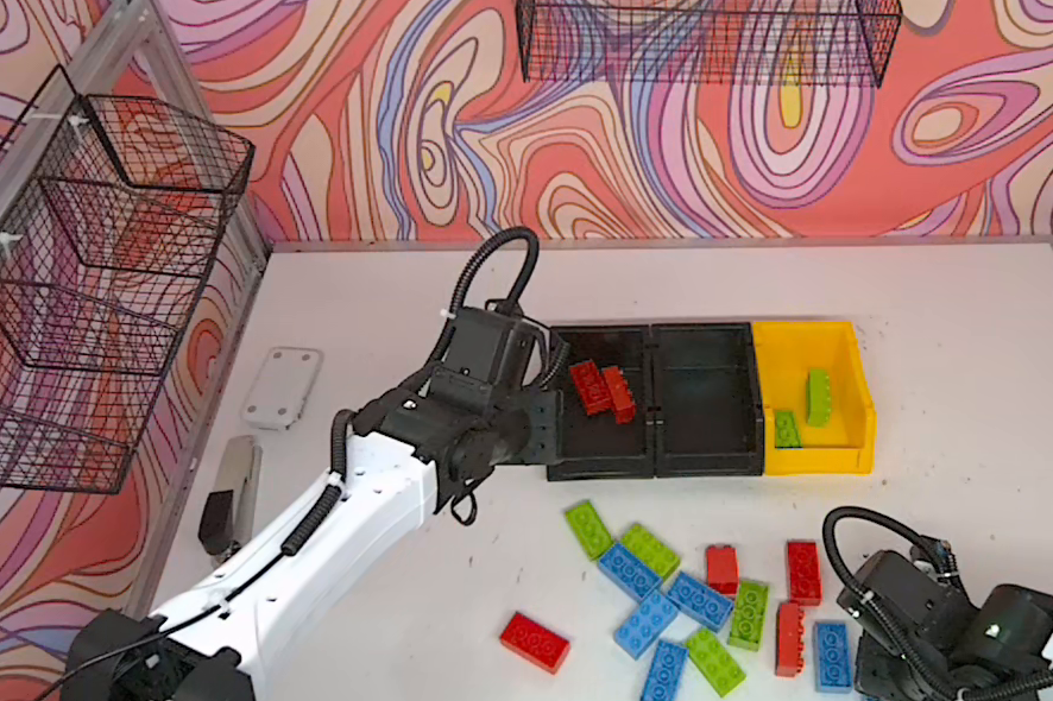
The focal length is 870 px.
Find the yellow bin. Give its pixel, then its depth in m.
(786, 365), 1.112 m
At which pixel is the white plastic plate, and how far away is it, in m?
(287, 379), 1.073 m
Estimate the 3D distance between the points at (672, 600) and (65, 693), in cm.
56.5
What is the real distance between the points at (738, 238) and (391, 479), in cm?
83.0
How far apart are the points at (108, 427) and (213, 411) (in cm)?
35.7
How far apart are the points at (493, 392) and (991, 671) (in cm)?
39.8
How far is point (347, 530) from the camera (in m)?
0.51
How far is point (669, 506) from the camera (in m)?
0.97
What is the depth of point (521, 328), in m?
0.67
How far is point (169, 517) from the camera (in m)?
1.02
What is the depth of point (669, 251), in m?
1.28
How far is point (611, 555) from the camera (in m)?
0.92
